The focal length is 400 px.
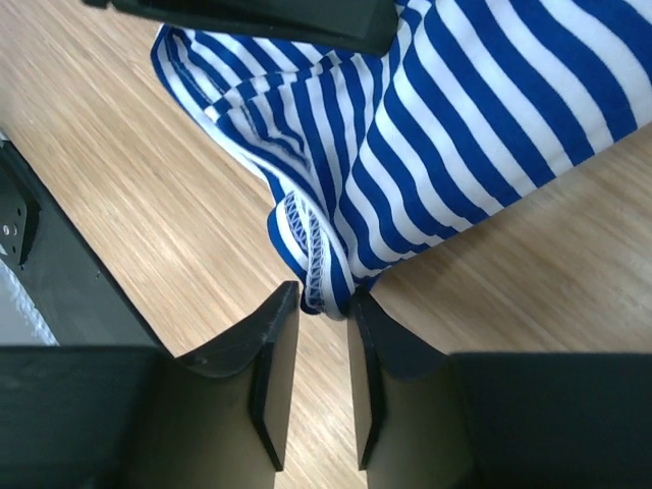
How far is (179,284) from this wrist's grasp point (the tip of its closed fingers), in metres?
0.11

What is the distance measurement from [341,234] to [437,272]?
0.121ft

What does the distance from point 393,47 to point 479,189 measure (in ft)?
0.17

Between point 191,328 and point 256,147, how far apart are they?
136 millimetres

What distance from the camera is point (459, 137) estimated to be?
0.361 feet

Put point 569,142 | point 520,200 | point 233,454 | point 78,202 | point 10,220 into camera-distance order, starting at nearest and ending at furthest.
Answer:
point 233,454
point 569,142
point 520,200
point 78,202
point 10,220

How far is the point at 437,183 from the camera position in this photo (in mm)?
117

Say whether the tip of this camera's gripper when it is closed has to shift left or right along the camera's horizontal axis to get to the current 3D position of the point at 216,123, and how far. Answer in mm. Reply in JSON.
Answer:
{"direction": "left", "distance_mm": 36}

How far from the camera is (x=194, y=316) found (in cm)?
22.5

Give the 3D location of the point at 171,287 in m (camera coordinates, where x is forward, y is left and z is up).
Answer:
(0.232, 0.091, -0.026)

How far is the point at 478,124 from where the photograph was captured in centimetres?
10.7

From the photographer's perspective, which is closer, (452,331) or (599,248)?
(599,248)

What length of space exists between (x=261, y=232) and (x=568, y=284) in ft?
0.41

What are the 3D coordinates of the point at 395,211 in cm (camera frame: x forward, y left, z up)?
(12.6, -2.2, 1.0)

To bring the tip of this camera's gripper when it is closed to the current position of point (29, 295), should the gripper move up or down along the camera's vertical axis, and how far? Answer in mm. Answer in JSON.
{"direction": "down", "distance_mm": 28}

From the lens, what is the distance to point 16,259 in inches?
13.18

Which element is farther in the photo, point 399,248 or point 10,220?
point 10,220

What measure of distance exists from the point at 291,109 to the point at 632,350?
128 mm

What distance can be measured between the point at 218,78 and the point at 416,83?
7.6cm

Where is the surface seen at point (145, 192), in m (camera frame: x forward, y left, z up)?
(0.230, 0.105, 0.030)

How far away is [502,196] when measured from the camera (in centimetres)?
11.1

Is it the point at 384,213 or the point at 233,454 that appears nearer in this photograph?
the point at 233,454

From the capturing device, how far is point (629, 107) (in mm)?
94

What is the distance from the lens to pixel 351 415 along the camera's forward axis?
17.5 cm

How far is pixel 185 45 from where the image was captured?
0.15 m

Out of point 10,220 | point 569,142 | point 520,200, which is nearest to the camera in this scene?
point 569,142

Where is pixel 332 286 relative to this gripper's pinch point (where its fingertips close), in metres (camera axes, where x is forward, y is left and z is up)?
(-0.014, -0.005, 0.004)
